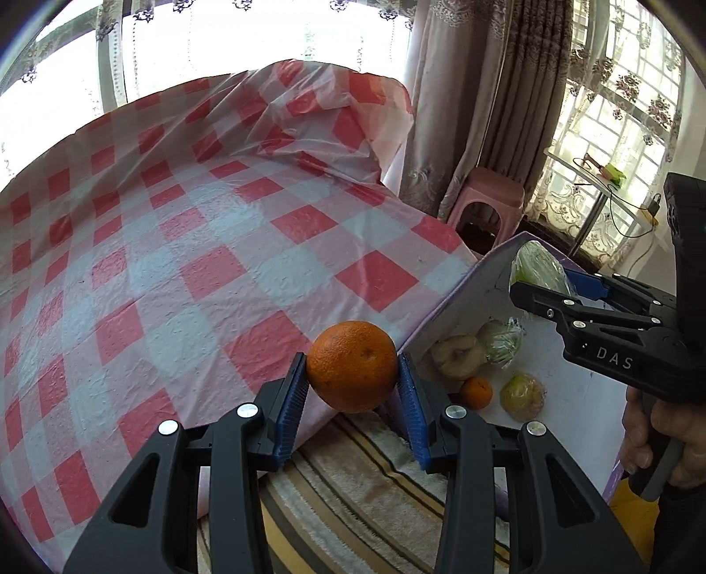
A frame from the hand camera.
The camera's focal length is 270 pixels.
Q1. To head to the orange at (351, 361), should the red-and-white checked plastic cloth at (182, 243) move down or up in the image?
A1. Down.

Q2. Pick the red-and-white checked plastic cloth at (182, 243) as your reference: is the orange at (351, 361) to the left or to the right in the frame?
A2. Right.

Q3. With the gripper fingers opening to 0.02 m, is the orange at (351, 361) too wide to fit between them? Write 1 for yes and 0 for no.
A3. 1

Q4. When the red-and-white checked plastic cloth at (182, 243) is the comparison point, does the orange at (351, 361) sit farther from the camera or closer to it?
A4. Closer.

